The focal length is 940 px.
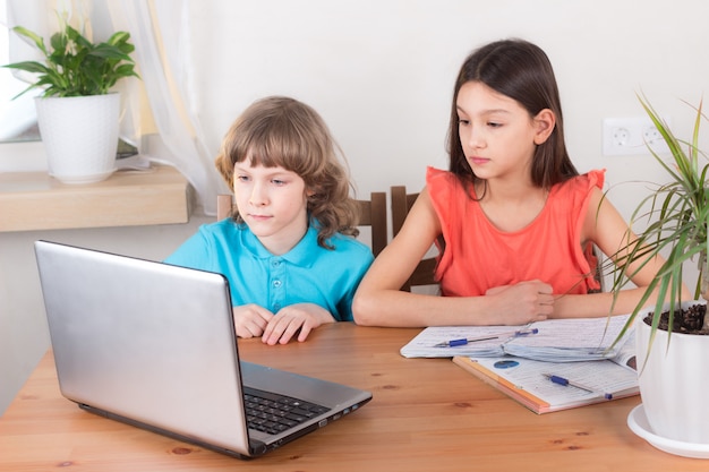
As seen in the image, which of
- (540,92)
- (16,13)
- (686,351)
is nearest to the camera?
(686,351)

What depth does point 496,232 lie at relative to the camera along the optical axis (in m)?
1.88

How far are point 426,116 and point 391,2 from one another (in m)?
0.29

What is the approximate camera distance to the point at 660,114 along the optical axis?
2.39 m

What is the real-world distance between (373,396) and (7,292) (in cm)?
149

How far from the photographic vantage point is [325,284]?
1.88 m

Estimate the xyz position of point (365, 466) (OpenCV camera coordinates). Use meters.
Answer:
(0.01, 0.27, 1.09)

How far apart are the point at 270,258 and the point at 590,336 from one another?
26.7 inches

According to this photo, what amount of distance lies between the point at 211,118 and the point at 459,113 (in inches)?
31.0

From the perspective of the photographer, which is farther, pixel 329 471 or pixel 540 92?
pixel 540 92

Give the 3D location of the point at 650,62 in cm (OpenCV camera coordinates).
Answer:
(74, -44, 237)

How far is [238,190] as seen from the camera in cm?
180

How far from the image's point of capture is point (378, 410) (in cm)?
125

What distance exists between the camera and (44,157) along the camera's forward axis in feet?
8.11

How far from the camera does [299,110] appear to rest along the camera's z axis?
188cm

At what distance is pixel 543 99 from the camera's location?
178 cm

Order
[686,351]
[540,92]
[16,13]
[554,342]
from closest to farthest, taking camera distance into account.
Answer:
1. [686,351]
2. [554,342]
3. [540,92]
4. [16,13]

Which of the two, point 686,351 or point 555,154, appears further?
point 555,154

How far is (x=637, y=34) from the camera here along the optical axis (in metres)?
2.36

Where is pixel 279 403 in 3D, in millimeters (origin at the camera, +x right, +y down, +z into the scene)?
(-99, 221, 1243)

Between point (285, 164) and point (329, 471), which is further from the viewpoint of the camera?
point (285, 164)

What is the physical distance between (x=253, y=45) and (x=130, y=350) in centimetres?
129

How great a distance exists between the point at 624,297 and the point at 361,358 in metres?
0.50
